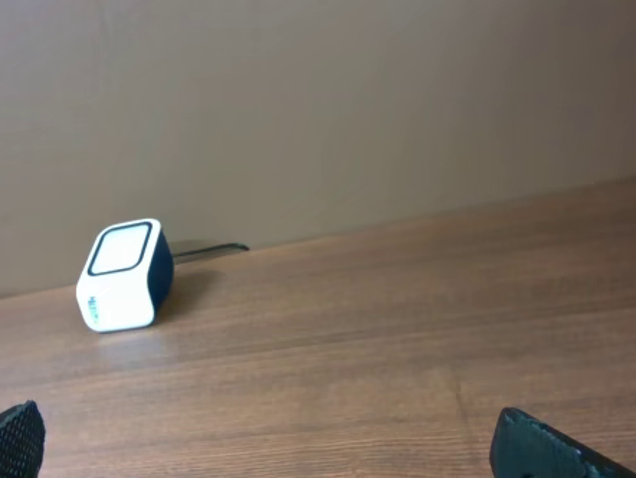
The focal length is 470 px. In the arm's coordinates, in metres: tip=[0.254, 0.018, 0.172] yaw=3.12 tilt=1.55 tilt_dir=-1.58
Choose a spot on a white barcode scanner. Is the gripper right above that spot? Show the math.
White barcode scanner: at (123, 277)
Going straight down, the gripper lands: below the picture
Offset right in the picture: about -0.198 m
Offset up in the picture: about 0.381 m
Picture right, in the arm's axes = (cos(yaw), sin(yaw)) = (cos(3.12), sin(3.12)) = (-1.000, 0.022)
Picture up, in the arm's axes = (-sin(yaw), cos(yaw)) = (-0.022, -1.000)
Move = offset right * picture right + offset up * picture up = -0.198 * (-1.000, 0.022) + 0.381 * (-0.022, -1.000) = (0.190, -0.385) m
Target = tip + move = (0.254, 0.018) + (0.190, -0.385) = (0.444, -0.367) m
Length of the move = sqrt(0.190^2 + (-0.385)^2) = 0.429 m
Lined up (within 0.02 m)? 0.429 >= 0.02, so no
